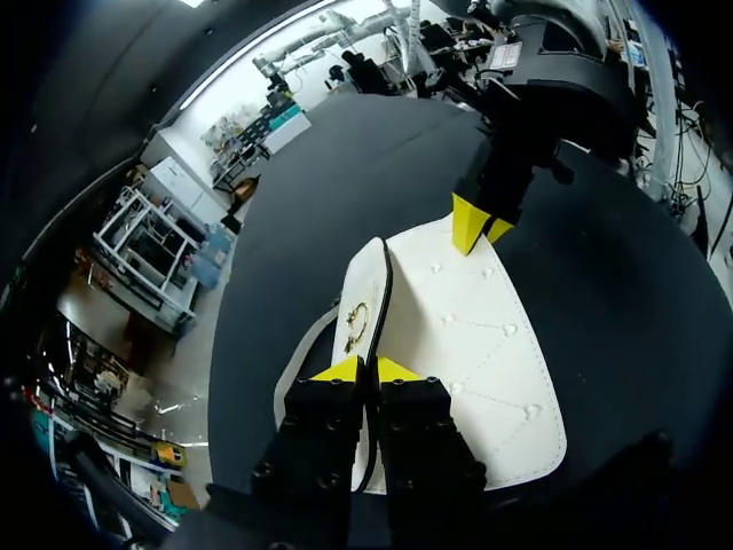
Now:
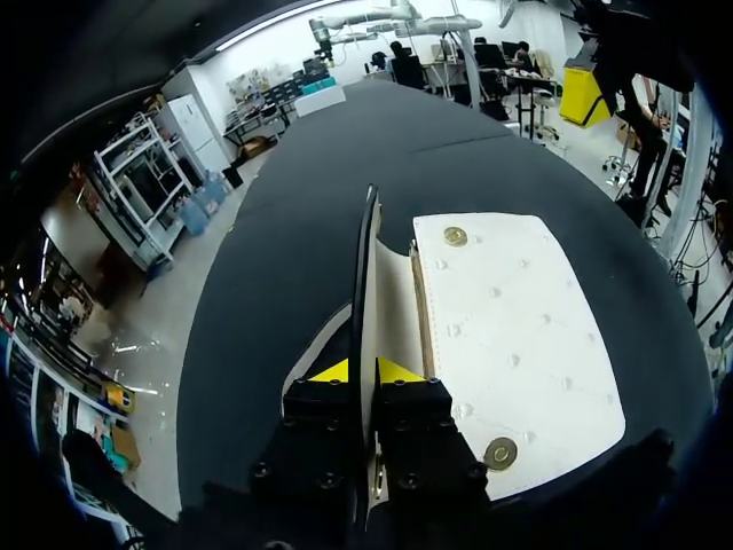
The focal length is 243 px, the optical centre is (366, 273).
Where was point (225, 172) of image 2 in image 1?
[223, 221]
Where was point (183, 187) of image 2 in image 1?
[188, 245]
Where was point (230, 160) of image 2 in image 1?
[226, 209]
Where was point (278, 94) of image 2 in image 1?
[253, 134]
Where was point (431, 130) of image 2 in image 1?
[385, 133]
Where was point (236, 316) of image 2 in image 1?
[244, 355]
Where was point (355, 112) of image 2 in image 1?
[323, 134]
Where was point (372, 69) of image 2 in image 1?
[333, 84]
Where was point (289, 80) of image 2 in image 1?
[258, 118]
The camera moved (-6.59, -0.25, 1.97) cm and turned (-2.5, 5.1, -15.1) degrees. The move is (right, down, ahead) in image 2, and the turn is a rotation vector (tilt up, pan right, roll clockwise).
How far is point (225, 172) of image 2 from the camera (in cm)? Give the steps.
Match in image 1: (223, 221)
Lens distortion: too large to triangulate
Depth by eye ~ 313.9 cm
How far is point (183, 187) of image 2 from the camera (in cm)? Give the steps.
Match in image 1: (188, 245)
Lens distortion: too large to triangulate
Depth by eye ~ 282.8 cm
